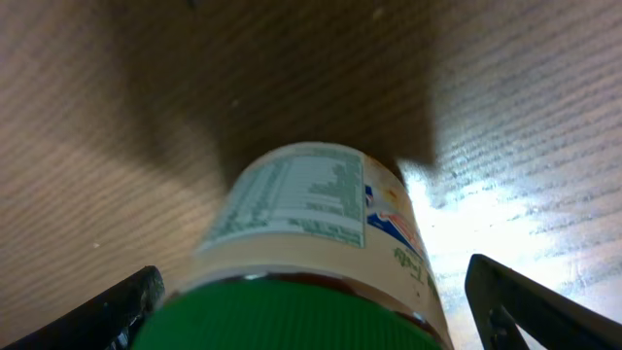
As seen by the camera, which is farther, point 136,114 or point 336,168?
point 136,114

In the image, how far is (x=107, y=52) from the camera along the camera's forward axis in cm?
10.2

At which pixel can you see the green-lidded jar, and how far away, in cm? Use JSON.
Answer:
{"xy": [292, 204], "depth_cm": 7.0}

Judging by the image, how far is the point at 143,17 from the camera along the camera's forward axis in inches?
3.76

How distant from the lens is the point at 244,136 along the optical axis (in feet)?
0.362

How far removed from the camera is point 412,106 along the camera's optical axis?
0.323 feet

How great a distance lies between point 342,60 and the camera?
0.094 meters

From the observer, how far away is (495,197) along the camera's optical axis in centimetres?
10.9

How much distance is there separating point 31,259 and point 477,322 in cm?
19.9

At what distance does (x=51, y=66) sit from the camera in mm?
107

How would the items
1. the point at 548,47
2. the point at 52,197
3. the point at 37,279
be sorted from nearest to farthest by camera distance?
the point at 548,47
the point at 52,197
the point at 37,279

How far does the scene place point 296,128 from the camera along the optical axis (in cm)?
10.7

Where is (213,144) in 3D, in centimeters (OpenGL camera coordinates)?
(-3.4, 1.1, -11.4)

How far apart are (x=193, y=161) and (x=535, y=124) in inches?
4.54

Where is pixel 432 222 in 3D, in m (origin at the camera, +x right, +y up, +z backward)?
(0.046, -0.018, -0.117)

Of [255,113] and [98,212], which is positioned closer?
[255,113]

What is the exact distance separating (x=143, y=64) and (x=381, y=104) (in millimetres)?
78

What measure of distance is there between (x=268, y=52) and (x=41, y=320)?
206mm
